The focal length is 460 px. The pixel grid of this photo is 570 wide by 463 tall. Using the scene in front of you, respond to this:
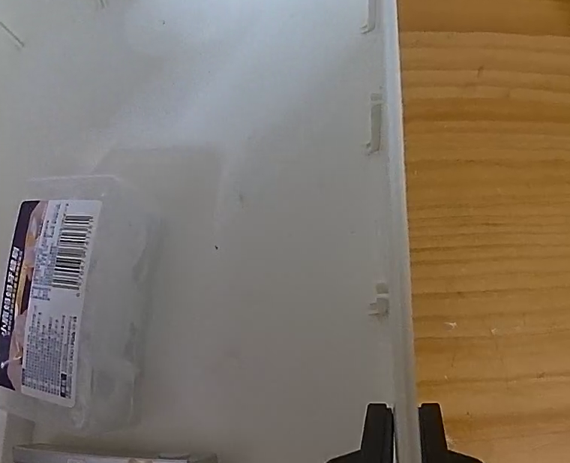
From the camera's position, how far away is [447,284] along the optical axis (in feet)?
0.509

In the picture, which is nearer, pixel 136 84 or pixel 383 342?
pixel 383 342

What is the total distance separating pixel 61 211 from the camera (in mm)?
159

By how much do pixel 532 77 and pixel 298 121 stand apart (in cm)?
10.2

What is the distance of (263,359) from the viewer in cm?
16.0

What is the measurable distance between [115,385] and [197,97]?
4.80 inches

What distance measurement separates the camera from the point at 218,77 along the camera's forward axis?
0.200 metres

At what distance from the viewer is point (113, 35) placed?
22.8 centimetres

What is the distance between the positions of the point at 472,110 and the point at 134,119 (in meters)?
0.148

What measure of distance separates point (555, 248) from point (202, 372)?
139 mm

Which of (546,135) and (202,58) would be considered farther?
(202,58)

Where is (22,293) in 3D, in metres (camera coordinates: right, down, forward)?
(-0.101, 0.019, 0.154)

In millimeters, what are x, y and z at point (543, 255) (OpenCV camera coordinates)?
(93, 7, 150)

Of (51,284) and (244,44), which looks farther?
(244,44)

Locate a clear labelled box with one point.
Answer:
[60, 309]

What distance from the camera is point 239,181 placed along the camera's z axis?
18.2 cm

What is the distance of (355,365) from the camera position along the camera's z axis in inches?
5.96

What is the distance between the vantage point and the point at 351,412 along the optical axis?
148 mm
